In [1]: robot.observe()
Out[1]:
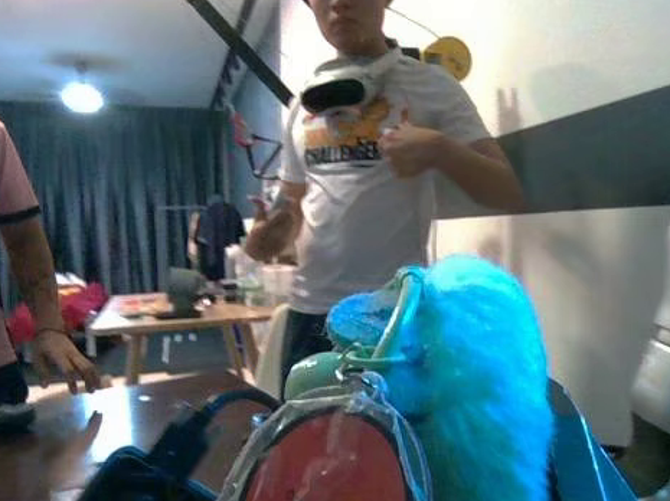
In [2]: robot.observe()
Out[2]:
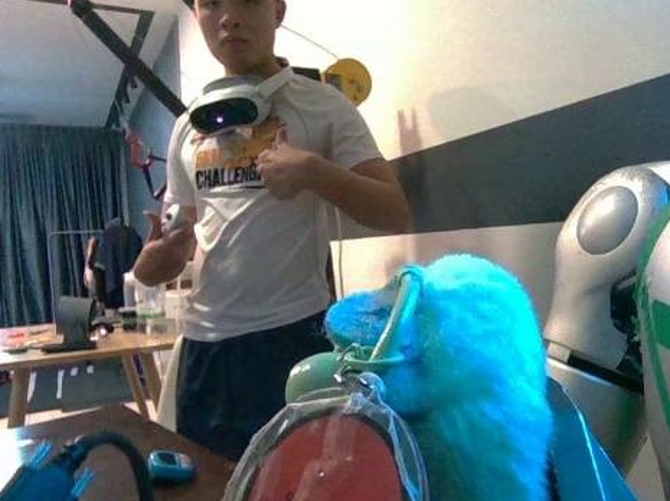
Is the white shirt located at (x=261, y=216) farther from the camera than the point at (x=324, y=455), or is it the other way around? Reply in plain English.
The white shirt located at (x=261, y=216) is further.

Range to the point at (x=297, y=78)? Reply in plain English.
Roughly 112.1cm from the viewpoint.

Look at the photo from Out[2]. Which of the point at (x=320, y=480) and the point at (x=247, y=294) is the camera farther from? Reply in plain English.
The more distant is the point at (x=247, y=294).

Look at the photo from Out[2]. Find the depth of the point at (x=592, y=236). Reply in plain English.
Close to 30.3cm.

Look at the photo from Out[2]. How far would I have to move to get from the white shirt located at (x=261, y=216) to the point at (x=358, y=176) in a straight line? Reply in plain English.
approx 19.2cm

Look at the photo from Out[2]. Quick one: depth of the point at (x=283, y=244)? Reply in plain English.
Approximately 107.9cm.

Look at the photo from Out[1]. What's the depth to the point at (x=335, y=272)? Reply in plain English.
About 115.6cm from the camera.

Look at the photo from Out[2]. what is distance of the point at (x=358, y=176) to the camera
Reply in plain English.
It's about 102.1cm away.

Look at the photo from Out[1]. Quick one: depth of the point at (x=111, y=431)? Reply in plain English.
Around 86.3cm.

